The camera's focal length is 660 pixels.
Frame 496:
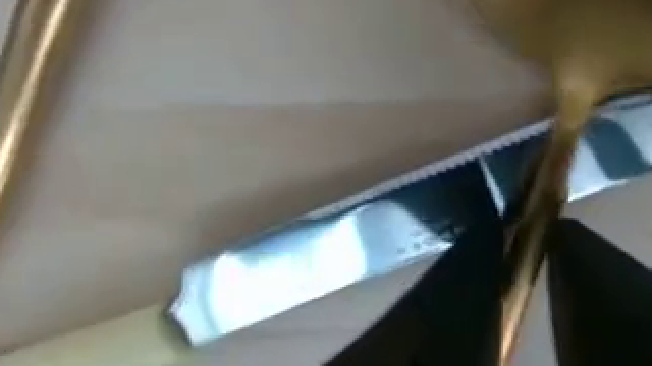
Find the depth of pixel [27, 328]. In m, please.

0.119 m.

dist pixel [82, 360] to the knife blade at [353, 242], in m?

0.048 m.

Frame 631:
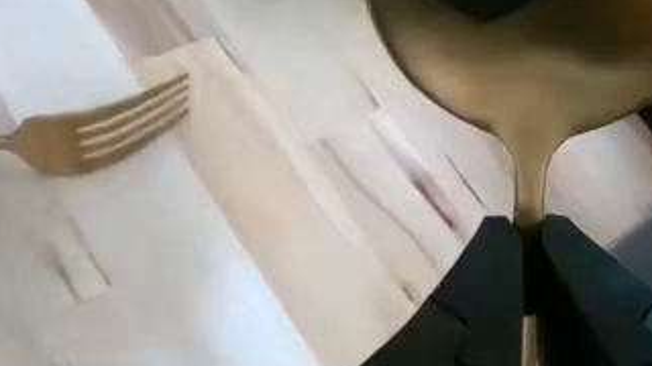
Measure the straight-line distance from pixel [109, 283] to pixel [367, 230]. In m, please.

0.095 m.

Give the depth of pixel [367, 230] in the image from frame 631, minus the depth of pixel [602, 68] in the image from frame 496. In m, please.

0.193 m.

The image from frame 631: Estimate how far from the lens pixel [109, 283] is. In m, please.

0.244 m.

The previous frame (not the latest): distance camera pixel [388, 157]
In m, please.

0.095 m.

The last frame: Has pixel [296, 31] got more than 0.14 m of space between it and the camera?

Yes.

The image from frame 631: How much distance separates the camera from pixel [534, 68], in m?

0.094 m.

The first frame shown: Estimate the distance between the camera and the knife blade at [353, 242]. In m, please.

0.101 m.

